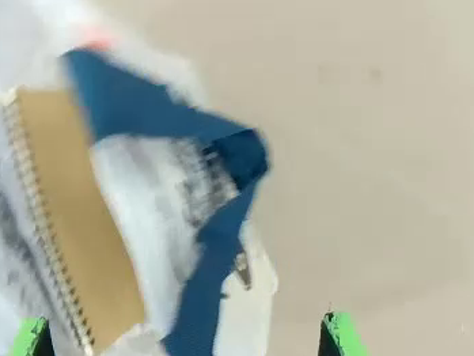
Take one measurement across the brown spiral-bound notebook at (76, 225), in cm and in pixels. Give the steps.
True size ≈ 20.7 cm
Edges: (37, 90), (111, 343)
Apparent size = √((111 − 37)² + (343 − 90)²) = 264 px
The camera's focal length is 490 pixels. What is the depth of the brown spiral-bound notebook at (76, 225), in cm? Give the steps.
Distance from the camera = focal length × true size ÷ apparent size = 490 × 20.7 ÷ 264 = 38.4 cm
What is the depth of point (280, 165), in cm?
47.4
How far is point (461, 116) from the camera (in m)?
0.453
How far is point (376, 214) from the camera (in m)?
0.468
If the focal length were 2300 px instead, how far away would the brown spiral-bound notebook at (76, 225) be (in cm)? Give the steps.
Distance from the camera = focal length × true size ÷ apparent size = 2300 × 20.7 ÷ 264 = 180.3 cm
